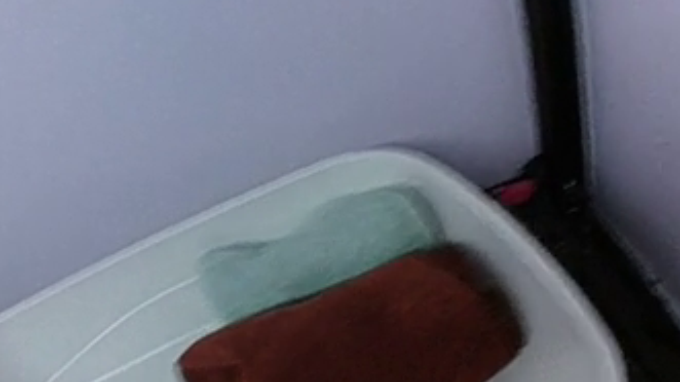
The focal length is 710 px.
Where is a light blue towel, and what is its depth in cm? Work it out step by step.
Position in the image: (368, 228)
Opposite edges: (206, 293), (428, 205)
Apparent size = sqrt((428 - 206)^2 + (293 - 205)^2) = 239 px
Physical size ≈ 14.8 cm
Distance = focal length * physical size / apparent size = 710 * 14.8 / 239 = 44.0 cm
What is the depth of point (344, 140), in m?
0.504
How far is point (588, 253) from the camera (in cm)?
46.6
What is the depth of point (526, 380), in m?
0.357
